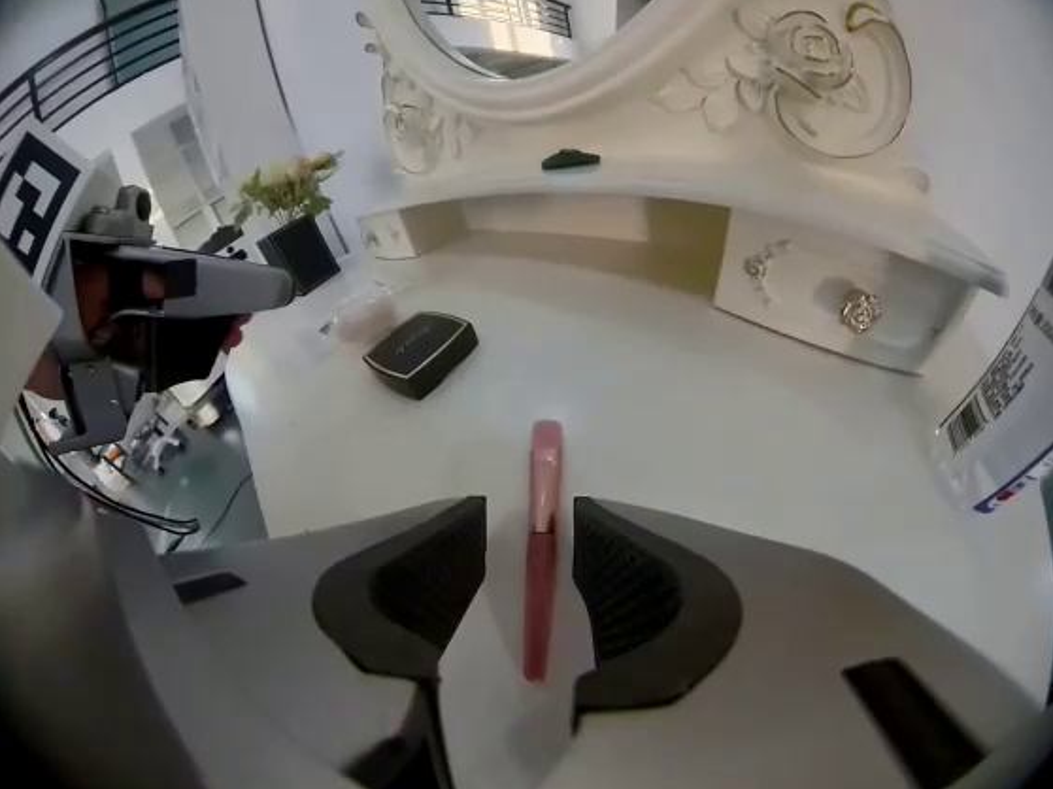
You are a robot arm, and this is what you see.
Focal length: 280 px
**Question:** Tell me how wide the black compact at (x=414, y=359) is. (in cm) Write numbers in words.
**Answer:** Six centimetres.

